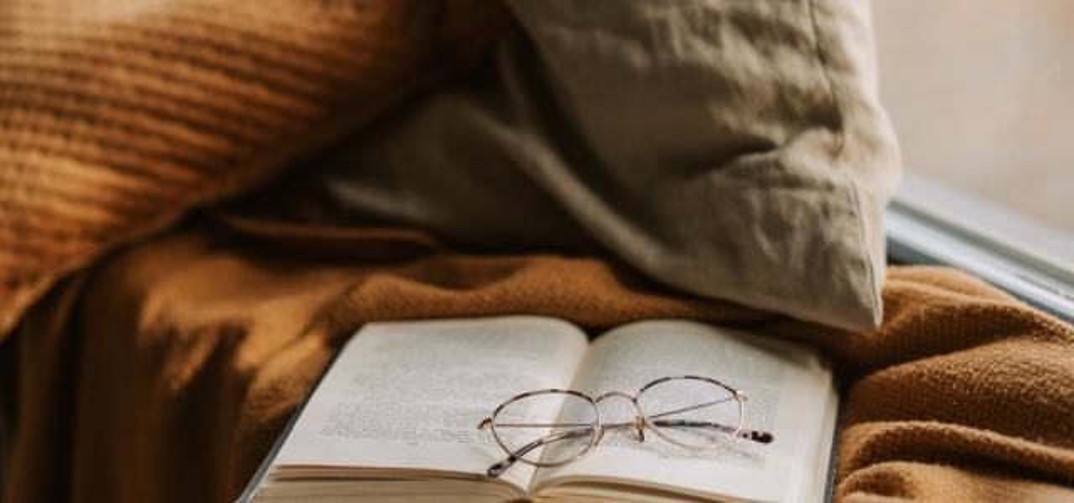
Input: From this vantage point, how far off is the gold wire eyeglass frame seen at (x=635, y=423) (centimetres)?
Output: 89.3 centimetres.
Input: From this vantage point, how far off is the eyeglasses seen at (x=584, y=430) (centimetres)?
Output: 89.1 centimetres.
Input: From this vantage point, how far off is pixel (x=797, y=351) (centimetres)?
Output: 98.7 centimetres.
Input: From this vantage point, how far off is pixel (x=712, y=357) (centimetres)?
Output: 96.6 centimetres.
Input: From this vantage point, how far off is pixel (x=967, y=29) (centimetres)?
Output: 122.2 centimetres.
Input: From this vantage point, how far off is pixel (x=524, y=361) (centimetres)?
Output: 96.2 centimetres.
